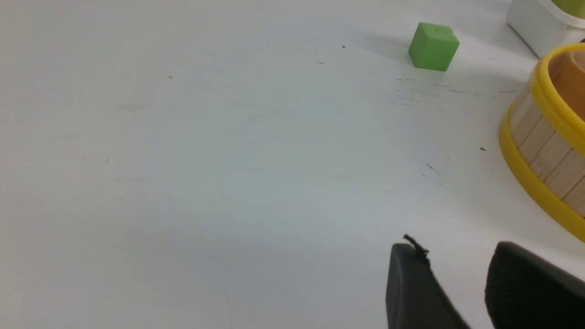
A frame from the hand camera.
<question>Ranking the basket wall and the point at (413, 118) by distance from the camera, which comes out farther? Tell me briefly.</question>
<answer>Looks like the point at (413, 118).</answer>
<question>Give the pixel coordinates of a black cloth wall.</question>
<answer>I can't see the black cloth wall here.</answer>
